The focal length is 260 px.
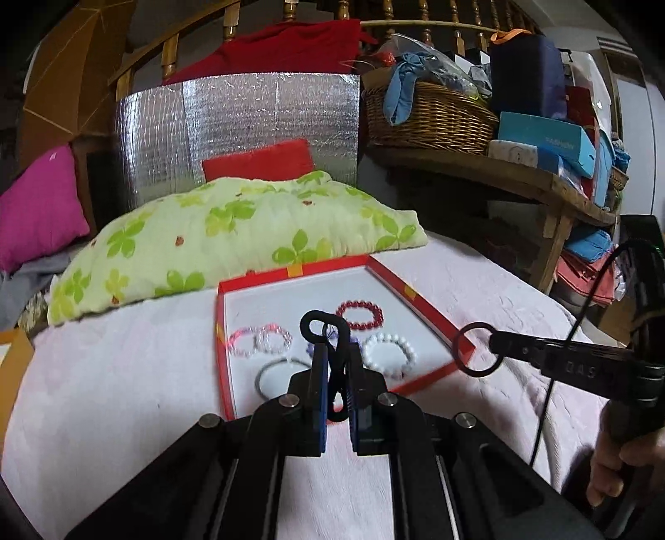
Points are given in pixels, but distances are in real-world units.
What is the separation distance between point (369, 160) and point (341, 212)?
2.210 feet

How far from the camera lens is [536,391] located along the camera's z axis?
0.20 meters

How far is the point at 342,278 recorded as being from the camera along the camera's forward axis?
42.9 cm

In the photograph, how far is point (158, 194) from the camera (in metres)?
0.80

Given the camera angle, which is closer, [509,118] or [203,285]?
[203,285]

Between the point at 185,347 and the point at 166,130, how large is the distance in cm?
89.2

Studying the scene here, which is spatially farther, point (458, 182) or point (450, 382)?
point (458, 182)

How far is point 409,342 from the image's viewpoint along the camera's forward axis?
0.30m

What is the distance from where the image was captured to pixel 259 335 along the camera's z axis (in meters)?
0.30

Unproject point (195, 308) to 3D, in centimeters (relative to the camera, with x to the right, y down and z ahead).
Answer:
(-21.8, 3.8, 36.4)

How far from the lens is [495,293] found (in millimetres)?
410

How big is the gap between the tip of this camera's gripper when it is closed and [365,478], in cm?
12.8

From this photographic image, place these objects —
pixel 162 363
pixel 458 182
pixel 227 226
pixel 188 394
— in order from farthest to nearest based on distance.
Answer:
pixel 458 182, pixel 227 226, pixel 162 363, pixel 188 394

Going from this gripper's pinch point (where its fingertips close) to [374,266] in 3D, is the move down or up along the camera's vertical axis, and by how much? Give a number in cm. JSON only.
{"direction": "up", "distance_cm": 6.8}

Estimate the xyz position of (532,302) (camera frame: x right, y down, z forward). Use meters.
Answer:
(0.393, 0.034, 0.386)

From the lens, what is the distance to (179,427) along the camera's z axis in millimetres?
189

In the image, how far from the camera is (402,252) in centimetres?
56.3

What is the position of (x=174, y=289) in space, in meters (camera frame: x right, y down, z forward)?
(-0.278, 0.007, 0.389)

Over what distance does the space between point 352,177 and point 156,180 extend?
815mm

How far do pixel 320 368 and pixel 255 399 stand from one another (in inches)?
6.43

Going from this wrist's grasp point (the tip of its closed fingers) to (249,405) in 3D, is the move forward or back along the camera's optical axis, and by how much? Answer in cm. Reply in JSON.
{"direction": "forward", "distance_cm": 8.6}

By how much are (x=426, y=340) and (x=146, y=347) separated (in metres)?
0.38

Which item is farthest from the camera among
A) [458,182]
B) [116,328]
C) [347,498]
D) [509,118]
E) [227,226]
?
[458,182]

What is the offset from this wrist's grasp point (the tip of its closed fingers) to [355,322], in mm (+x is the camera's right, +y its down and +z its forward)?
(31, 13, 194)

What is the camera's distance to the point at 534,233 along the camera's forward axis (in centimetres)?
61.7

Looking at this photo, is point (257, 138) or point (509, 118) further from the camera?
point (257, 138)

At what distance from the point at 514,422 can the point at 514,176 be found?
48.9 cm
